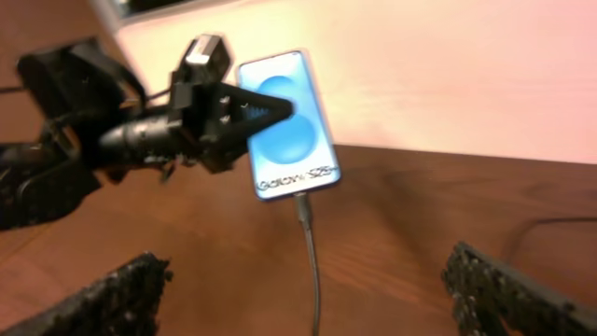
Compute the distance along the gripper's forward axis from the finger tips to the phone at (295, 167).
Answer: About 16.8 centimeters.
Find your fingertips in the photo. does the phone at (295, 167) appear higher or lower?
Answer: Higher.
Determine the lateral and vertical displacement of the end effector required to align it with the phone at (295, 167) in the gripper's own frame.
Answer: 0.1 centimeters to the left, 3.9 centimeters down.
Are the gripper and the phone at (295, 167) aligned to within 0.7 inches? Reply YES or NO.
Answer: NO.
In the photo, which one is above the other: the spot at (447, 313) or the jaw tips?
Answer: The jaw tips.
